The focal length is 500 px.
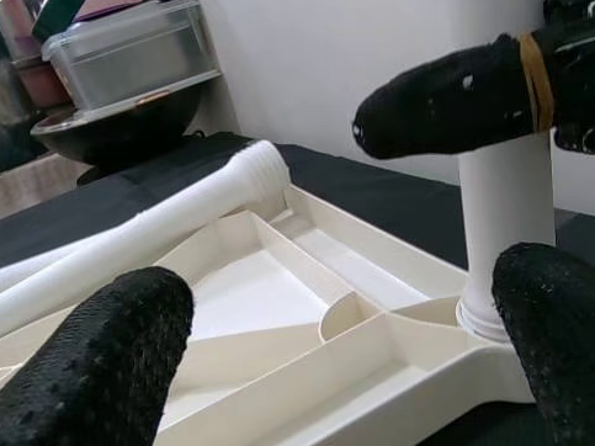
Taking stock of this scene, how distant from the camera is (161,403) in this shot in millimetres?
85

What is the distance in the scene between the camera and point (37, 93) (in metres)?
1.159

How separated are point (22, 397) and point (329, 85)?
1.862ft

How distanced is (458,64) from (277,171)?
0.322 m

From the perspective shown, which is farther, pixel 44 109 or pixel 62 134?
pixel 44 109

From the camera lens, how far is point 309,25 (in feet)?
1.931

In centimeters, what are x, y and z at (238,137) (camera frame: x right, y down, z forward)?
(-9.1, -13.2, 78.6)

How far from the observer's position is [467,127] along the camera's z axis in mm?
157

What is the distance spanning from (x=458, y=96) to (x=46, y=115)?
121.7 cm

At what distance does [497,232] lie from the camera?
20.6 cm

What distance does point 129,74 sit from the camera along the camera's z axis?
0.869 meters

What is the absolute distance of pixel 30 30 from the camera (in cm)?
111.9

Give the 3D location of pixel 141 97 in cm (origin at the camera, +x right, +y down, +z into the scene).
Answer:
(-26.1, -20.9, 85.3)

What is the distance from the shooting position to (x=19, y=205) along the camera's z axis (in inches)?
44.43

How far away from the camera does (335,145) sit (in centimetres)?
62.2

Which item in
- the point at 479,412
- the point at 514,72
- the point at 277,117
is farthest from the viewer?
the point at 277,117

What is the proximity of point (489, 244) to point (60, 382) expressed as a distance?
7.28 inches

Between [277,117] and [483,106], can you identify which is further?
[277,117]

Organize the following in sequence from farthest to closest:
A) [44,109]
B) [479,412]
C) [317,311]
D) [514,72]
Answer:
[44,109], [317,311], [479,412], [514,72]

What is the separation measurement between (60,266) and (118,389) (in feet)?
1.272

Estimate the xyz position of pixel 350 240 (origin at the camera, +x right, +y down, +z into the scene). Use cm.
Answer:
(4.0, 1.3, 38.0)

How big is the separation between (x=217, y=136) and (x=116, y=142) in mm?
196

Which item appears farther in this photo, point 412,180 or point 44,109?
point 44,109
